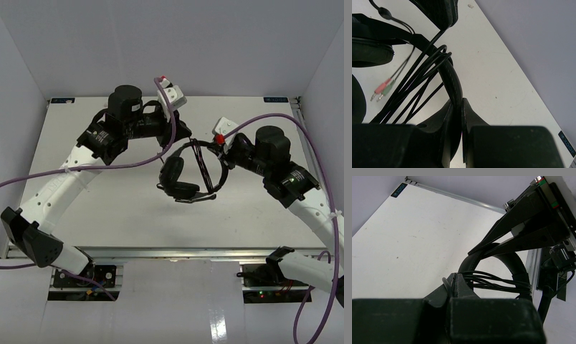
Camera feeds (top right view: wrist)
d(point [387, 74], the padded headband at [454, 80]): 37.5 centimetres
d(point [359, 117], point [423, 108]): 26.7 centimetres
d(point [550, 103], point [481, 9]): 57.2 centimetres
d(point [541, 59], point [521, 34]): 13.3 centimetres
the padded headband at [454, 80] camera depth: 12.3 centimetres
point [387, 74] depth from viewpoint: 42.0 centimetres
